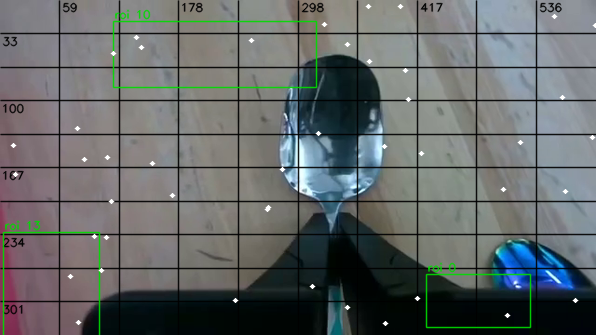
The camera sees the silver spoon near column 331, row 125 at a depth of 9.0 centimeters.
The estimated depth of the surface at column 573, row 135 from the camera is 9.8 centimeters.
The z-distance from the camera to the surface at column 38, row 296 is 10.0 centimeters.
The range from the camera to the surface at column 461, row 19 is 10.3 centimeters.
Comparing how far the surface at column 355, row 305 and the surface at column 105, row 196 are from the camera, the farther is the surface at column 105, row 196.
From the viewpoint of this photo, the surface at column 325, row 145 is 9.0 centimeters away.
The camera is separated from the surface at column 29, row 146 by 10.5 centimeters.
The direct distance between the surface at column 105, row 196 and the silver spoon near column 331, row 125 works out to 8.0 centimeters.
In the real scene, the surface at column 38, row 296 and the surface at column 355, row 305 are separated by 10.5 centimeters, point to point.
